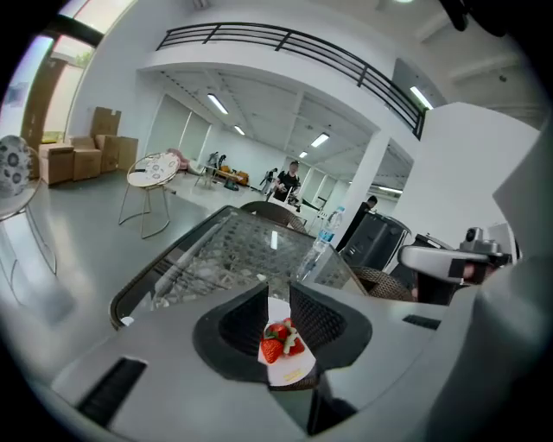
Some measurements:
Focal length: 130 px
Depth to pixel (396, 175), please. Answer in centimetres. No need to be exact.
289 cm
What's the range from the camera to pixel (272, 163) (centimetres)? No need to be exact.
530 cm
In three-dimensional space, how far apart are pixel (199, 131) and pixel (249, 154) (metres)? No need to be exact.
2.44 m
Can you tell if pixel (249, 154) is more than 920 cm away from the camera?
No
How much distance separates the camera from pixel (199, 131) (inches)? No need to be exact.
174 in
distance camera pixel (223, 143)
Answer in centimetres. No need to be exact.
503 cm
